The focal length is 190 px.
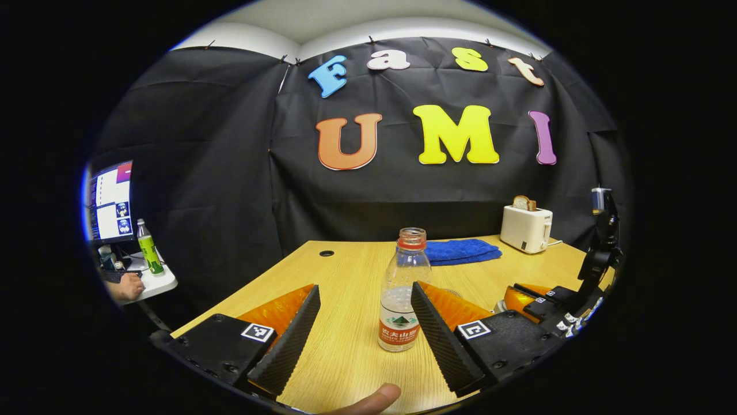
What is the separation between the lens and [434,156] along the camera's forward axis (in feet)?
2.01

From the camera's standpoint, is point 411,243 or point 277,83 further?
point 277,83

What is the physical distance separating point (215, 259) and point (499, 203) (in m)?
1.12

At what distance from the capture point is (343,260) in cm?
52.9

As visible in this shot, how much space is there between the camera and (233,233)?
22.86 inches

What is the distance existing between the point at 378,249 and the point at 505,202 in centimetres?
53.6

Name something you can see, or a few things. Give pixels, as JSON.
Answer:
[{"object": "wooden table", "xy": [345, 351]}, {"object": "green bottle", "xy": [148, 248]}, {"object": "clear water bottle", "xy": [403, 294]}]

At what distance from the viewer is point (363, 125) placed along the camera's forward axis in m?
0.67

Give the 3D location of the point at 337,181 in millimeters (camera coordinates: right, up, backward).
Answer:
(-117, 130, -699)

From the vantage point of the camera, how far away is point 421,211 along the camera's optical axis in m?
0.65

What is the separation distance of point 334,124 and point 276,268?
2.166 feet

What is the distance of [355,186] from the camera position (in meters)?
0.68

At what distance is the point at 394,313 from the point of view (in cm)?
15.4

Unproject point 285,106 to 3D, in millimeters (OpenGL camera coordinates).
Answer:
(-412, 596, -713)

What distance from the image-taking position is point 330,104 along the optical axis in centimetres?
69.9

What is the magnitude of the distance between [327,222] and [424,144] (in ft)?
1.68

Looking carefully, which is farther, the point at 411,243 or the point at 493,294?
the point at 493,294

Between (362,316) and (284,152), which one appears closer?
(362,316)
